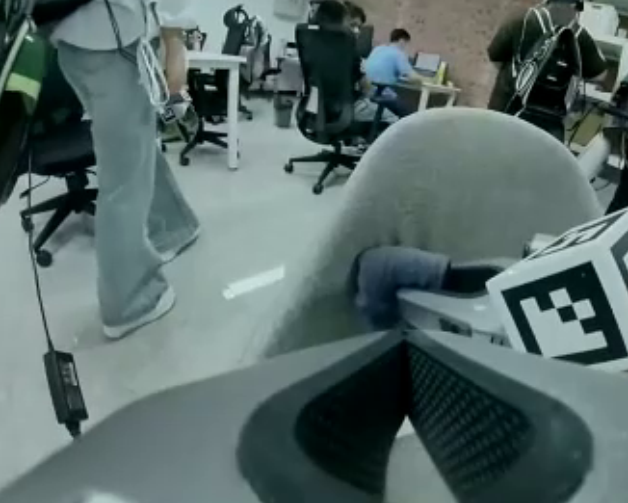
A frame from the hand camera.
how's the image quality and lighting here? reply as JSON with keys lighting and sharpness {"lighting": "bright indoor, cool greenish tint", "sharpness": "somewhat soft and low-res"}
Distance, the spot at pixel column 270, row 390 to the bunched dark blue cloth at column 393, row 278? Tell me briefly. Best guess: 0.18 m.
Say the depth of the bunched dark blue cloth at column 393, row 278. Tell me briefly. Maybe 0.25 m.
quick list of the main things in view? people, office chairs, desks, grey rounded chair, blue cloth, fiducial marker cube, cable with adapter, backpack
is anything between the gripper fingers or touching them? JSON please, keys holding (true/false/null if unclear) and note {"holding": null, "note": "fingers in the foreground have no clear object between them, contact can't be confirmed"}
